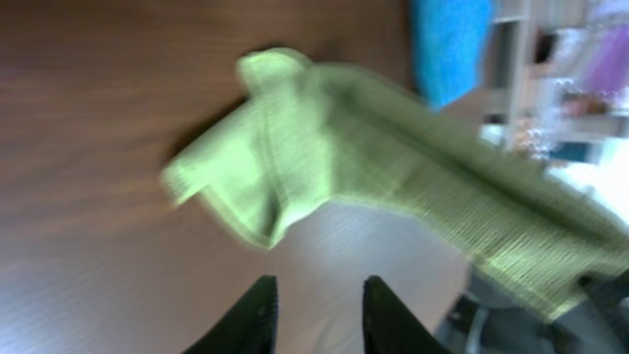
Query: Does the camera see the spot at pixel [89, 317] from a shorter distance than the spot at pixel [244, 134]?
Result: Yes
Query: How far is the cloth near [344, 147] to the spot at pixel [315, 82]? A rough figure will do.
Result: 6 cm
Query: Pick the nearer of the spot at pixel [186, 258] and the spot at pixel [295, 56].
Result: The spot at pixel [186, 258]
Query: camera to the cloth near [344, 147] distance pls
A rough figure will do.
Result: 25 cm
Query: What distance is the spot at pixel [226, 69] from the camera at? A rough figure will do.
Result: 21 cm
